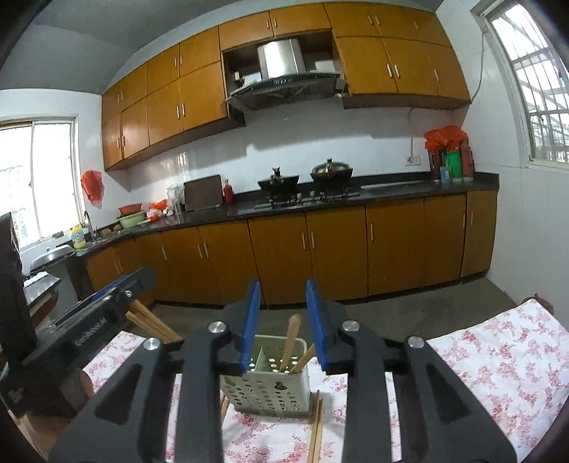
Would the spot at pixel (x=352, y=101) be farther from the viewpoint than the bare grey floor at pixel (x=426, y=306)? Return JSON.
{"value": true}
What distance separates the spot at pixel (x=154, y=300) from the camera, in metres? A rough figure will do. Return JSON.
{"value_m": 1.86}
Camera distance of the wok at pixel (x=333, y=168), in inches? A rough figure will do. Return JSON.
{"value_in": 56}
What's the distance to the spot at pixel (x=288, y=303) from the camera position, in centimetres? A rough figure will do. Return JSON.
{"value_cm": 158}
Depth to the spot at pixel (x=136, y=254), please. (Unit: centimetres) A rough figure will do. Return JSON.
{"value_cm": 167}
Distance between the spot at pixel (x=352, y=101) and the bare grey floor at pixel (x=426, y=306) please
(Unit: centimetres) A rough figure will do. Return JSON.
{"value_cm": 163}
